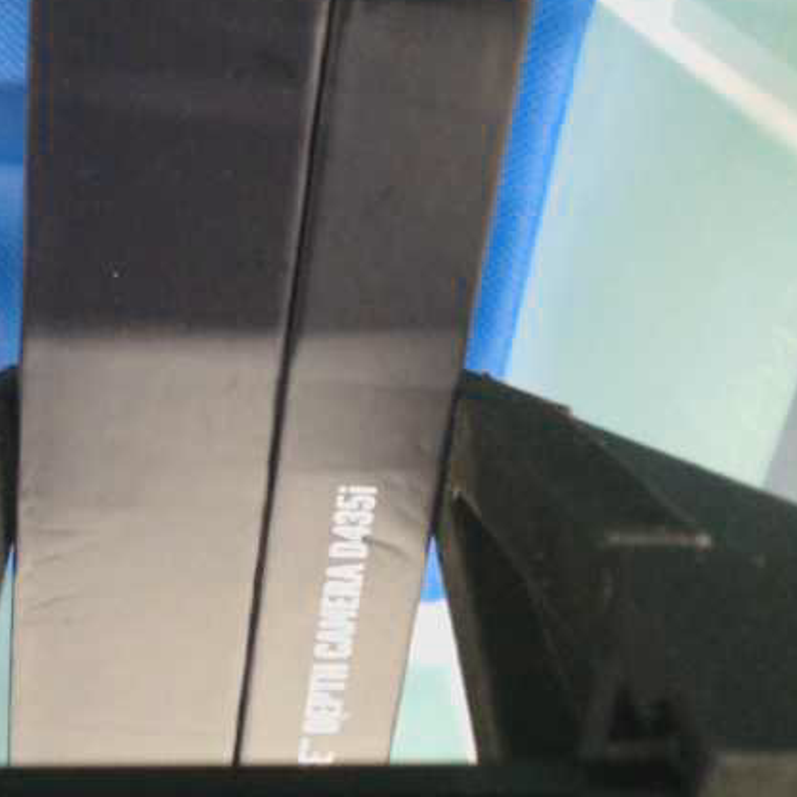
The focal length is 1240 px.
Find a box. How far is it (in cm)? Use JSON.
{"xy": [258, 360], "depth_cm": 13.6}
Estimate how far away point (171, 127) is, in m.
0.123
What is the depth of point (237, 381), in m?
0.137
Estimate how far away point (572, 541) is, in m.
0.108
